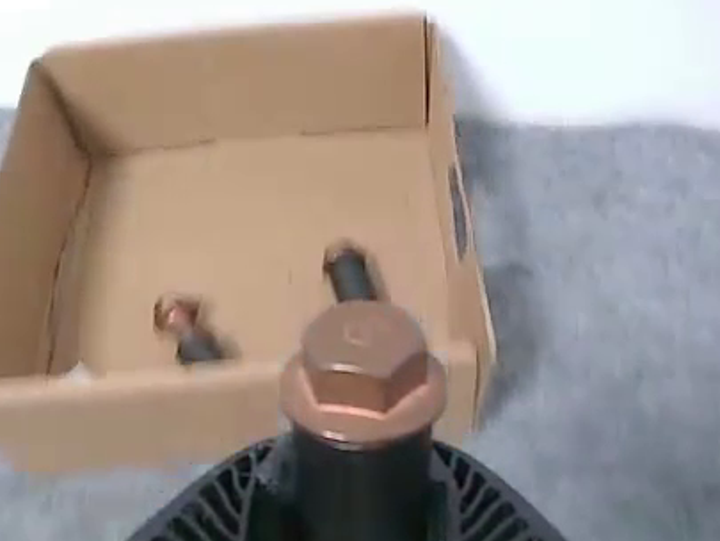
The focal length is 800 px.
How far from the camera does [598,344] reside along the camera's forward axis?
352mm

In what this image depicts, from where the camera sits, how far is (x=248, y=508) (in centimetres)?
10.7

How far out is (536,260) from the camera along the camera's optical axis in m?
0.38

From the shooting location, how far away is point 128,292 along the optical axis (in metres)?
0.39

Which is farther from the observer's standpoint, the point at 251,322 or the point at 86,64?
the point at 86,64

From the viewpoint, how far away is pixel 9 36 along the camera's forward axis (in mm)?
446

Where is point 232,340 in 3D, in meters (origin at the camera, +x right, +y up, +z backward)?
(-0.058, -0.032, -0.366)

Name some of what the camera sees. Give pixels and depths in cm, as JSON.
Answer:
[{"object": "box", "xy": [109, 419], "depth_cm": 29.8}, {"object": "copper-coloured hex-head bolt", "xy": [360, 378], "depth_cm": 9.9}, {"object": "short black cylindrical sleeve", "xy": [351, 525], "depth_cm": 11.1}]

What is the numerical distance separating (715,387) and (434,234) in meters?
0.15

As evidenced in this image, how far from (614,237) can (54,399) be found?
26.0 cm

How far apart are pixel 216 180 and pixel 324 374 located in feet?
1.12

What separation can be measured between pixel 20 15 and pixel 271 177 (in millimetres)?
152

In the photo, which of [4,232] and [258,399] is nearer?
[258,399]

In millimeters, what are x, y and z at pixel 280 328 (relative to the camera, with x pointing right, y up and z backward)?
(-37, -27, -369)

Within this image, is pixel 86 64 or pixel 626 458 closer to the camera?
pixel 626 458

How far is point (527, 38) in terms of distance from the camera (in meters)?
0.41

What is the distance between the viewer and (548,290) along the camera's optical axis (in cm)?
37.2

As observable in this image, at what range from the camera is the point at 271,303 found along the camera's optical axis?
14.88 inches
